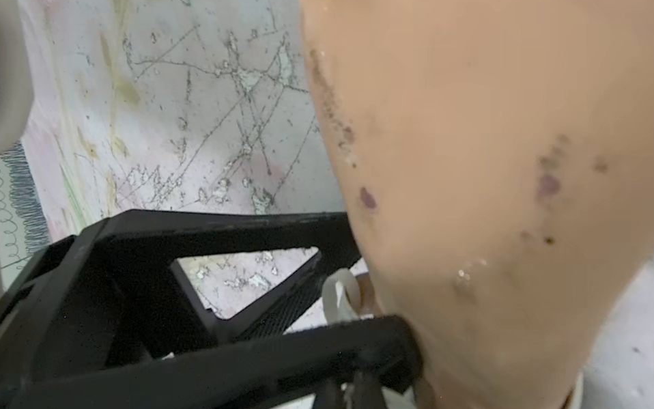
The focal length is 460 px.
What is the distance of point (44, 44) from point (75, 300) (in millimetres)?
313

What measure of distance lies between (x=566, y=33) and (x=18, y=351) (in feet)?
0.404

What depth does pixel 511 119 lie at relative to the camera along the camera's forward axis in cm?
7.3

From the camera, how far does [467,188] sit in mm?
82

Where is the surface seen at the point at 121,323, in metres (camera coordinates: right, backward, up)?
(-0.061, -0.144, -0.032)

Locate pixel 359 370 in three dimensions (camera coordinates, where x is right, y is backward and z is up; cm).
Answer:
(0.7, -10.2, -3.2)

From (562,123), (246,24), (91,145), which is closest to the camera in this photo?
(562,123)

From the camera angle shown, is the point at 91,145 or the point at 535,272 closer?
the point at 535,272

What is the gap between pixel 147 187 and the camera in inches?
11.94

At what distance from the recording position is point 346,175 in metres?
0.101

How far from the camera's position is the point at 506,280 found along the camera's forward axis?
0.084 m

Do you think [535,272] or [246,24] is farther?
[246,24]

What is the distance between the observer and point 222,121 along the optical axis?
0.207 m

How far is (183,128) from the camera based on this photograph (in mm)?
237

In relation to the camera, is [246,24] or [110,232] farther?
[246,24]

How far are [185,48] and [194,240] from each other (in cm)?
10.1

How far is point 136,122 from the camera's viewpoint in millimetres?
278

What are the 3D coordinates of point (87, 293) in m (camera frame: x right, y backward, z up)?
(-0.065, -0.132, -0.022)

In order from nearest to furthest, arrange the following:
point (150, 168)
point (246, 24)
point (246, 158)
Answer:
point (246, 24), point (246, 158), point (150, 168)

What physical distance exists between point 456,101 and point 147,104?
0.221m

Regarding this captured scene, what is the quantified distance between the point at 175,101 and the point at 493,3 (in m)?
0.195

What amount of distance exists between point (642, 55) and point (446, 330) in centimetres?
5.9

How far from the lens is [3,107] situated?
0.335 ft
